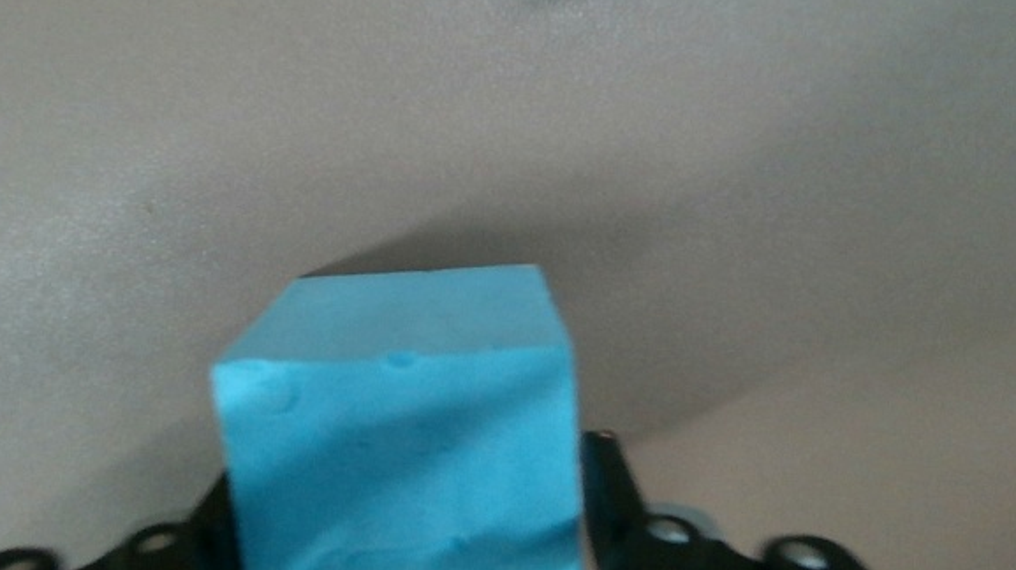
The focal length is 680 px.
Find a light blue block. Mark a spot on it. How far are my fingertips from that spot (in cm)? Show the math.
Where the fingertips would meet: pixel (433, 454), depth ≈ 16.4 cm
Light blue block: pixel (397, 407), depth ≈ 11.5 cm
Forward = object depth − fingertip depth = 11.5 − 16.4 = -4.9 cm
Right of the fingertips ≈ -0.3 cm
Down from the fingertips ≈ -2.6 cm
Total distance = √(forward² + right² + down²) = √((-4.9)² + (-0.3)² + (-2.6)²) = 5.6 cm
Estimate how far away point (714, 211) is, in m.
0.170
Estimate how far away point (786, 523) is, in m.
0.184
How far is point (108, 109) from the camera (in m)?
0.167
